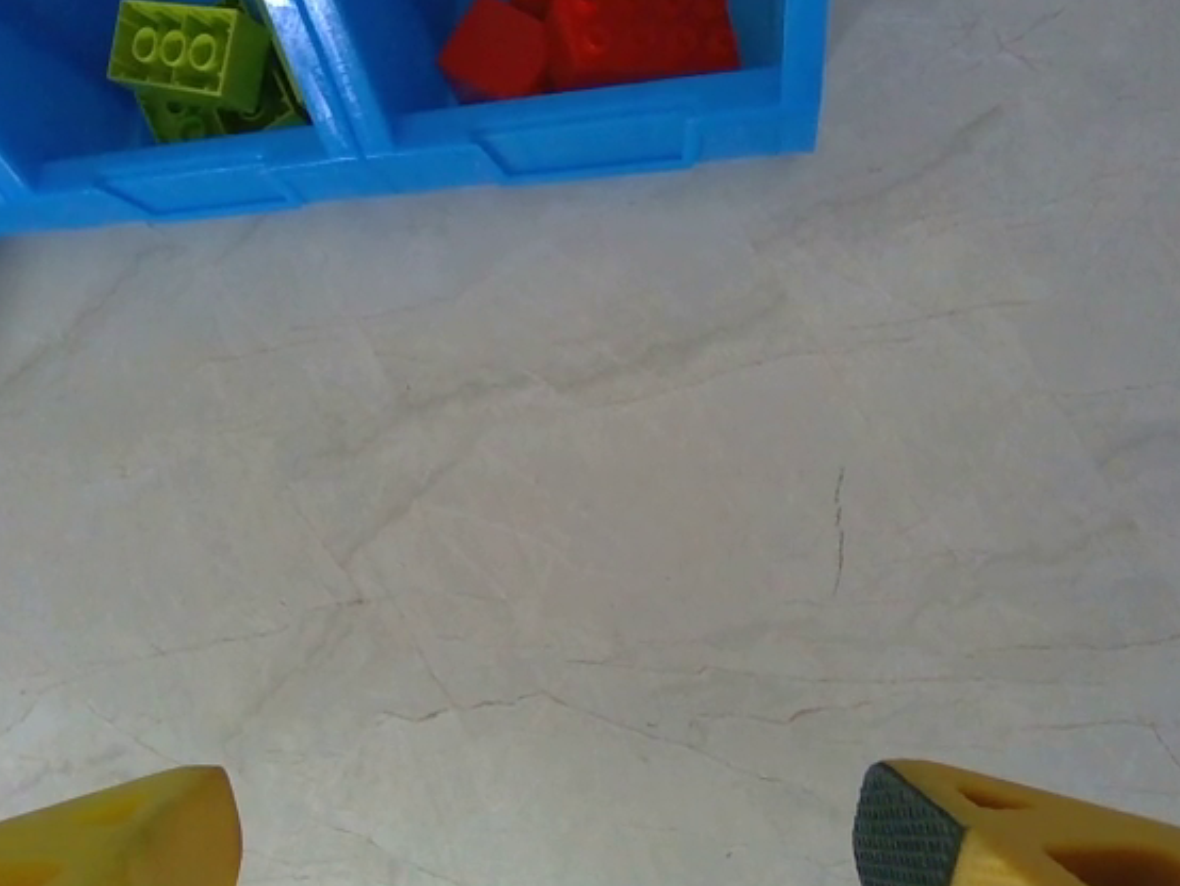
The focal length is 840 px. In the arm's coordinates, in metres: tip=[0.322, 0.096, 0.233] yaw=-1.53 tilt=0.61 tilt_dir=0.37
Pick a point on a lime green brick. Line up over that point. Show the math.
Lime green brick: pixel (192, 54)
Where the gripper would land: (676, 657)
Gap right in the image ≈ -0.176 m
Gap up in the image ≈ 0.232 m
Image right, in the arm's axes = (cos(yaw), sin(yaw)) = (cos(-1.53), sin(-1.53)) = (0.041, -0.999)
Image up, in the arm's axes = (-sin(yaw), cos(yaw)) = (0.999, 0.041)
Move = gap right * image right + gap up * image up = -0.176 * (0.041, -0.999) + 0.232 * (0.999, 0.041) = (0.225, 0.185) m
New position = tip + move = (0.322, 0.096) + (0.225, 0.185) = (0.547, 0.281) m
Length of the move = sqrt(0.225^2 + 0.185^2) = 0.291 m
Lined up to begin with (within 0.02 m)? 0.291 >= 0.02, so no
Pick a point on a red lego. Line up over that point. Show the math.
Red lego: pixel (627, 33)
Where the gripper would land: (676, 657)
Gap right in the image ≈ -0.007 m
Gap up in the image ≈ 0.212 m
Image right, in the arm's axes = (cos(yaw), sin(yaw)) = (cos(-1.53), sin(-1.53)) = (0.041, -0.999)
Image up, in the arm's axes = (-sin(yaw), cos(yaw)) = (0.999, 0.041)
Move = gap right * image right + gap up * image up = -0.007 * (0.041, -0.999) + 0.212 * (0.999, 0.041) = (0.212, 0.016) m
New position = tip + move = (0.322, 0.096) + (0.212, 0.016) = (0.534, 0.112) m
Length of the move = sqrt(0.212^2 + 0.016^2) = 0.213 m
Lined up to begin with (within 0.02 m)? 0.213 >= 0.02, so no
